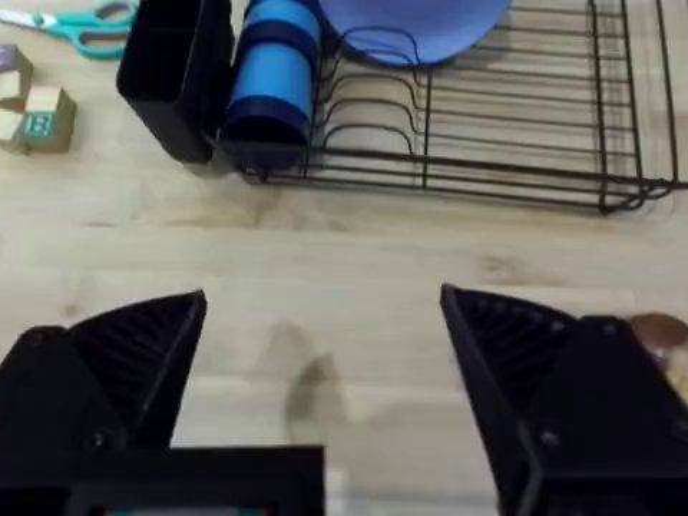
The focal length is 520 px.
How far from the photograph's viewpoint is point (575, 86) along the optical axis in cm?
53.7

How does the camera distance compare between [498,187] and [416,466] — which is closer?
[416,466]

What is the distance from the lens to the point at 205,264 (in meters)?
0.472

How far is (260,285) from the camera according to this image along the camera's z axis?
18.35 inches

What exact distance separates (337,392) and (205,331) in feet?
0.410

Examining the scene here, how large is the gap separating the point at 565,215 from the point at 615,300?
8.5 cm

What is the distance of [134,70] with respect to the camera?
0.405 meters

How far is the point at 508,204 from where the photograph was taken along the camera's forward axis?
49.3cm

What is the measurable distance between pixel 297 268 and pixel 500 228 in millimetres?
189

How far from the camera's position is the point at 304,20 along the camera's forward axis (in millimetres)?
461

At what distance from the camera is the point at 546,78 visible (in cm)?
54.0

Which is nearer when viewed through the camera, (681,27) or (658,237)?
(658,237)

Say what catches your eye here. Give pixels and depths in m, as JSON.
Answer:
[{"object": "utensil holder", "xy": [174, 65], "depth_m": 0.443}]

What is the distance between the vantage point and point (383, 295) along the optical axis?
464 millimetres

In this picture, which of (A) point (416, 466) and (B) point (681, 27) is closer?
(A) point (416, 466)

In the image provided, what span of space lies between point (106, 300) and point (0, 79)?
0.255 metres

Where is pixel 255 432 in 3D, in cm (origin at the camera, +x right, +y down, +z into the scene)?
(-7.2, 14.3, 42.8)

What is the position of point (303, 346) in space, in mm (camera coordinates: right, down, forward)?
(-35, 76, 450)
